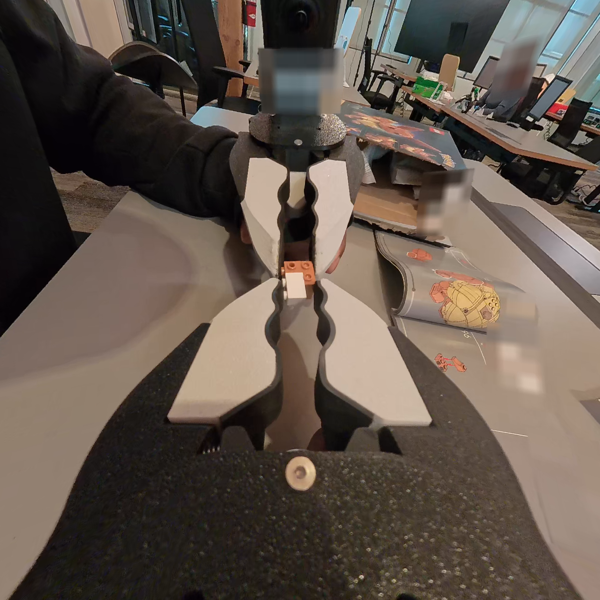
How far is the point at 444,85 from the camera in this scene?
8.800ft

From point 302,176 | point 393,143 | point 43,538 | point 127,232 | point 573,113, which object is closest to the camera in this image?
point 43,538

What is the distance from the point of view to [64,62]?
0.776 feet

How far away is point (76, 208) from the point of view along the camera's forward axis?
58.34 inches

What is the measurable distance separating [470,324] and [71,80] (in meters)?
0.45

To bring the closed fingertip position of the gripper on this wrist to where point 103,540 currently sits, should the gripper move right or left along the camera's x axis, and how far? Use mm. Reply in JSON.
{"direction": "left", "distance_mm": 32}

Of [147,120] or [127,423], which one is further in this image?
[147,120]

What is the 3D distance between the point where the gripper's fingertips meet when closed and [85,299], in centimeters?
17.8

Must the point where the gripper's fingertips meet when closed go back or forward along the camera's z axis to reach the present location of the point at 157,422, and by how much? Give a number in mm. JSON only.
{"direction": "back", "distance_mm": 82}

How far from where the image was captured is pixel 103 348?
176mm

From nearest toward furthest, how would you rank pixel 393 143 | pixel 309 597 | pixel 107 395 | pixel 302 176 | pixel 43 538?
pixel 309 597 < pixel 43 538 < pixel 107 395 < pixel 302 176 < pixel 393 143

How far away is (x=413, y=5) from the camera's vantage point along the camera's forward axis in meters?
3.96

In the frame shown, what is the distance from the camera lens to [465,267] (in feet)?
1.02

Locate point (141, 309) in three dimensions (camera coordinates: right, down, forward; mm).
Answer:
(-127, 8, 203)

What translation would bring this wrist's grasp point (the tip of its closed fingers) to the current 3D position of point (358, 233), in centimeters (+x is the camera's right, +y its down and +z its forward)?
(7.9, -8.1, 19.7)

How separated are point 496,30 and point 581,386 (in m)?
8.00

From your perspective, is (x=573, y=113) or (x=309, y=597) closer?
(x=309, y=597)

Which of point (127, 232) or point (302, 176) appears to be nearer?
point (302, 176)

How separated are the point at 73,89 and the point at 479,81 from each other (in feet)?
15.83

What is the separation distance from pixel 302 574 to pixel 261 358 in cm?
4.9

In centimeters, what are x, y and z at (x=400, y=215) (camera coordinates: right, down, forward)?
(15.7, -13.3, 39.4)

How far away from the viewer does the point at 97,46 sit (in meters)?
2.42

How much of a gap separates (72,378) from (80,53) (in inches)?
12.49

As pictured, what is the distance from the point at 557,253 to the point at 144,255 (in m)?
0.60

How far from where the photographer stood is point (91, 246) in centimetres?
23.6

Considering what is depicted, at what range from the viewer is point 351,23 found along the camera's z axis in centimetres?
162.8

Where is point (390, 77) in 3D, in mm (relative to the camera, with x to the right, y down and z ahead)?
(1252, -3062, 3471)
